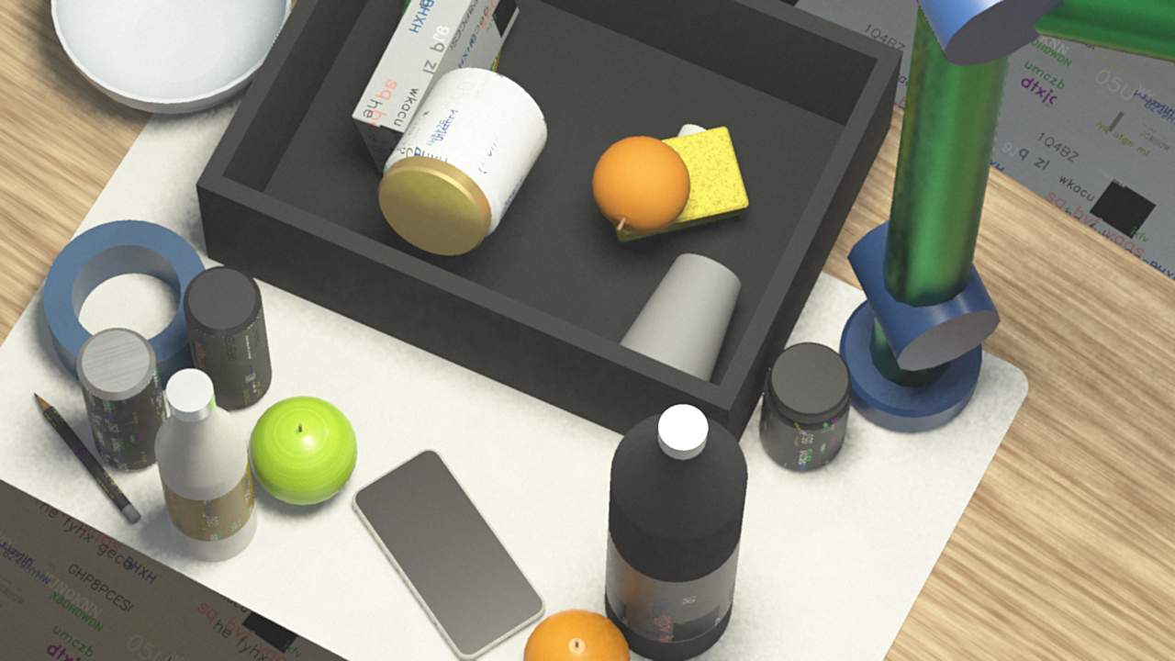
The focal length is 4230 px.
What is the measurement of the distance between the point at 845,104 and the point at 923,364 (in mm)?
250

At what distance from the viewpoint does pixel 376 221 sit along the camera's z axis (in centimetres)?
302.0

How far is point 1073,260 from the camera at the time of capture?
3019 mm

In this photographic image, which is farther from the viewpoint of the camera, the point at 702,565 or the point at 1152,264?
the point at 1152,264

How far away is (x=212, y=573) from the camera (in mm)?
2913

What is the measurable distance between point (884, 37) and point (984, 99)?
144.2 centimetres

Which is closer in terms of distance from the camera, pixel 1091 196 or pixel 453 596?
pixel 453 596

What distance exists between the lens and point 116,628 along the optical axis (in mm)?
3726

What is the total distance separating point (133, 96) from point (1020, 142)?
1.191m

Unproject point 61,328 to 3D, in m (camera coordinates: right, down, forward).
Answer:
(-0.365, -0.002, 2.934)

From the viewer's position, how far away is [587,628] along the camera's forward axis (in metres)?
2.830

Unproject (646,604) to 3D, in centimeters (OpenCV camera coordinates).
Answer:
(3.9, 18.1, 279.7)

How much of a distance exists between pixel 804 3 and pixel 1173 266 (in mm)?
430

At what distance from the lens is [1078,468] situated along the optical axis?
9.691 ft

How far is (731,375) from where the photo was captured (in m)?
2.847

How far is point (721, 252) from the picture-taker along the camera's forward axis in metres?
3.013

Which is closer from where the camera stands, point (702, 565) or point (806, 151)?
point (702, 565)
